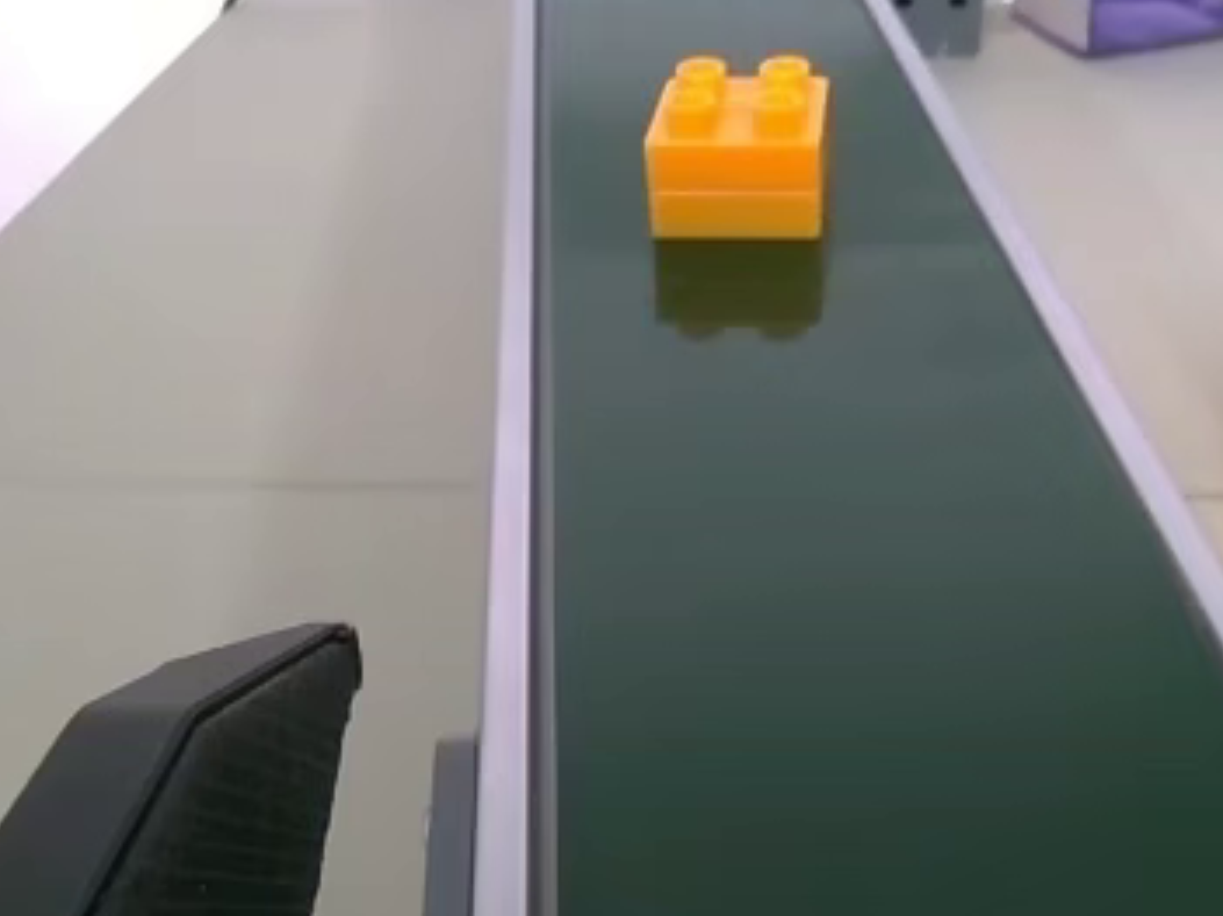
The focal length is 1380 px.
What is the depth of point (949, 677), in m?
0.156
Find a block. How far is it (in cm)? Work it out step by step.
Position in the image: (740, 141)
Edge pixels: (646, 148), (824, 148)
Span in pixels = 824 - 646 = 178 px
Actual span: about 3.0 cm
Distance = focal length * actual span / span in pixels = 1380 * 3.0 / 178 = 23.3 cm
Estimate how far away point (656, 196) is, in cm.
24.0
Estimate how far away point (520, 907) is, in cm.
13.4
